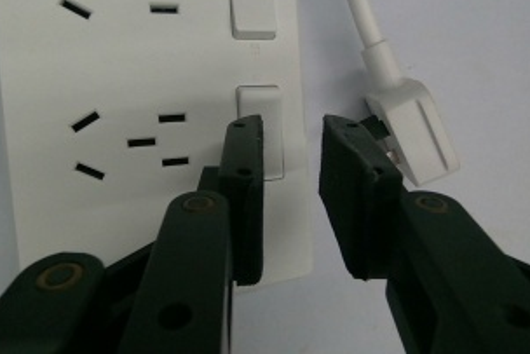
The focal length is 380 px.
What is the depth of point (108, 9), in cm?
10.3
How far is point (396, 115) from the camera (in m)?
0.127
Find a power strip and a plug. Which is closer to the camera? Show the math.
Power strip: pixel (147, 21), depth: about 10.6 cm
Plug: pixel (422, 154), depth: about 12.8 cm
Depths: 10.6 < 12.8
Closer: power strip
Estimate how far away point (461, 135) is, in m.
0.174
